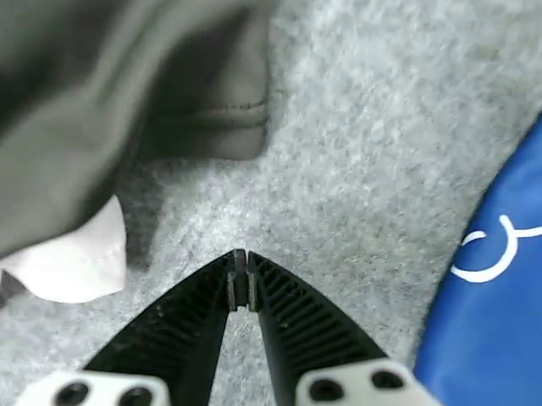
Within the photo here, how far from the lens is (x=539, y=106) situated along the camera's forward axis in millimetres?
131

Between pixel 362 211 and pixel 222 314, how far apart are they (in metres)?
0.063

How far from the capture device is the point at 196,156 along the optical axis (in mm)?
132

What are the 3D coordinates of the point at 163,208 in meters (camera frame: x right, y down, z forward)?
(-0.035, 0.004, 0.138)

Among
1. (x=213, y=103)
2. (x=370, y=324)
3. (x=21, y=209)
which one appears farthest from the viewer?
(x=370, y=324)

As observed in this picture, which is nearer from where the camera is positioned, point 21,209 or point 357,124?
point 21,209

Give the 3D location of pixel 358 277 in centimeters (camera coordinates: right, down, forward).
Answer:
(3.6, 3.0, 14.4)

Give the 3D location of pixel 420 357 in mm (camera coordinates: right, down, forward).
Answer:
(62, 62, 150)

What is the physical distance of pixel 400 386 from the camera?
0.073 m

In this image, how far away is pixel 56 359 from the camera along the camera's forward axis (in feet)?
0.494

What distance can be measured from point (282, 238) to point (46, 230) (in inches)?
3.12

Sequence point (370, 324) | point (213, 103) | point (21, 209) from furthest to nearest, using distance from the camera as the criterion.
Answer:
point (370, 324), point (213, 103), point (21, 209)

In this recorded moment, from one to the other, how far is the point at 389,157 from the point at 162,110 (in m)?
0.078

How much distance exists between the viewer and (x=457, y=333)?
14.7cm

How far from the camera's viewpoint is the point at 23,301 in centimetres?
14.5

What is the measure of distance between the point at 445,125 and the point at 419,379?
0.097m

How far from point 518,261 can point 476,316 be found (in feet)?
0.083

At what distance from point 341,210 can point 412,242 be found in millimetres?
29

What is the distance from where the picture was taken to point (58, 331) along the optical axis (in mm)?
148

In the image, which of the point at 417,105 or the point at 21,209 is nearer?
the point at 21,209

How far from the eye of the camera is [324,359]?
0.081m

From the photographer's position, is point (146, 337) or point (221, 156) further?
point (221, 156)

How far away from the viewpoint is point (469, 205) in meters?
0.139
